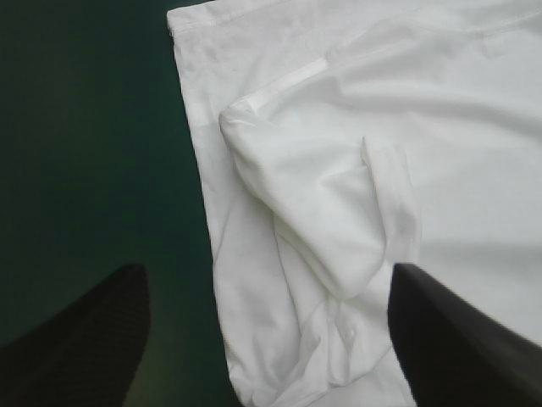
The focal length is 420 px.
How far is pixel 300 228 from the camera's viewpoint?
28.6cm

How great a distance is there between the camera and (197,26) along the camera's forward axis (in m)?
0.373

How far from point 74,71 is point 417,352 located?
36.8cm

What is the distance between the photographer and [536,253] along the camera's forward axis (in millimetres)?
318

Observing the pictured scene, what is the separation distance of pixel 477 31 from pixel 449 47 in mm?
27

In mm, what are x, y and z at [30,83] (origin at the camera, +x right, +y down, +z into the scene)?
(-209, -88, 374)

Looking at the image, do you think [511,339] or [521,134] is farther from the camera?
[521,134]

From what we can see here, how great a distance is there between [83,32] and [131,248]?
19.9 centimetres

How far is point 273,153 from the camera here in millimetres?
277

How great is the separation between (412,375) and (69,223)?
0.314 metres

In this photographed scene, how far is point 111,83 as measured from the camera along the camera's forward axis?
36.8cm

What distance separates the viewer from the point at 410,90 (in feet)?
1.144

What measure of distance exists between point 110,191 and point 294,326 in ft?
0.607

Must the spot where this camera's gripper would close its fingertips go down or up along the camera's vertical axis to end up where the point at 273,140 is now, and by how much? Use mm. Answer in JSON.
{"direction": "up", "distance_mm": 60}

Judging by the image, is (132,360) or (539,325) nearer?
(132,360)

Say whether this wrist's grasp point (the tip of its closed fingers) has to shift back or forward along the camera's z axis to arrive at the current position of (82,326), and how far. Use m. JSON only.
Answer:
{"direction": "back", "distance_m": 0.037}

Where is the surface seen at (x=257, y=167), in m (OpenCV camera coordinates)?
(-0.006, -0.010, 0.267)

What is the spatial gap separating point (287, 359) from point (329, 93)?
0.214 metres

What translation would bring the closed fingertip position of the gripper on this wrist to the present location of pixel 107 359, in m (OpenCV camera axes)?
(-0.037, 0.008, -0.027)

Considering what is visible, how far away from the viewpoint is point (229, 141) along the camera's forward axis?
267 mm

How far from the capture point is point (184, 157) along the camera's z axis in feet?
1.153

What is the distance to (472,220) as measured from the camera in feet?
1.070

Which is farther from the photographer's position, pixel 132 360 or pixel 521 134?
pixel 521 134

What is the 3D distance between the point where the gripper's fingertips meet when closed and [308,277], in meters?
0.211

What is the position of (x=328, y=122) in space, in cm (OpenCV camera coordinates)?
(5.0, -5.0, 34.8)
